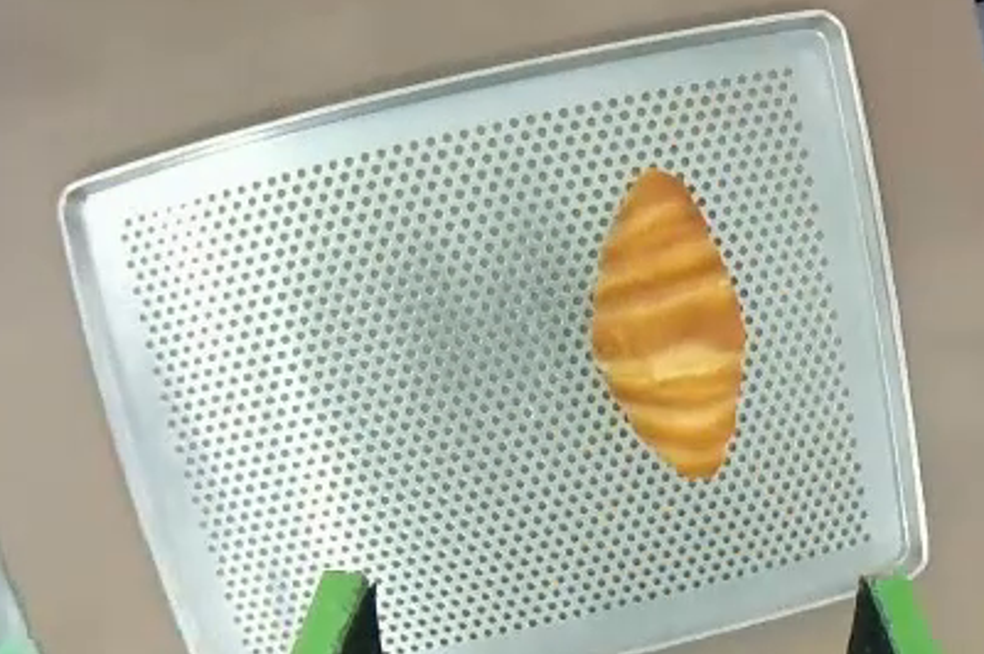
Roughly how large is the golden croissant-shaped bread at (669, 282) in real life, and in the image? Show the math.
Physical span ≈ 13.4 cm
Edge pixels: (669, 173), (669, 460)
Span in pixels = 460 - 173 = 287 px
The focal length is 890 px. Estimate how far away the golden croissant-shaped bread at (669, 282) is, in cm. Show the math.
Depth = focal length · physical span / span in pixels = 890 · 13.4 / 287 = 41.6 cm
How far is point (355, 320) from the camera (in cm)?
42.4
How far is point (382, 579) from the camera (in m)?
0.44
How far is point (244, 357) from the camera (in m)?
0.42
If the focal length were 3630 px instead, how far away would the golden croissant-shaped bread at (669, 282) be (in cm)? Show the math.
Depth = focal length · physical span / span in pixels = 3630 · 13.4 / 287 = 169.5 cm
